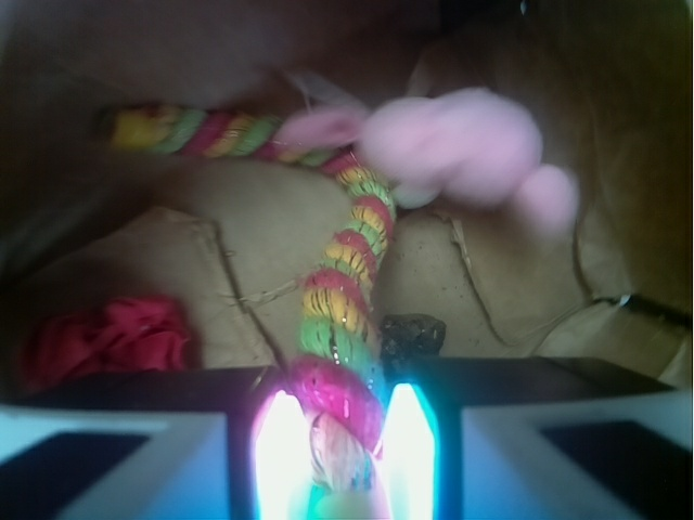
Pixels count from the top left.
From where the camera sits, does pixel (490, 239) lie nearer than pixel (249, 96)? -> no
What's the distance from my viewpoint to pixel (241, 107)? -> That's 14.7 centimetres.
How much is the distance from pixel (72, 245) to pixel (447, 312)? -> About 16.6 centimetres, straight-line.
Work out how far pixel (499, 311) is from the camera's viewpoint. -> I'd estimate 17.0 centimetres.
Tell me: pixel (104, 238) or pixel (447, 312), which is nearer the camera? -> Pixel (104, 238), I think.
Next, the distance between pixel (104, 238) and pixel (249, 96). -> About 8.3 centimetres, straight-line.
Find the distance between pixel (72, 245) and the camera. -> Approximately 13.9 centimetres.
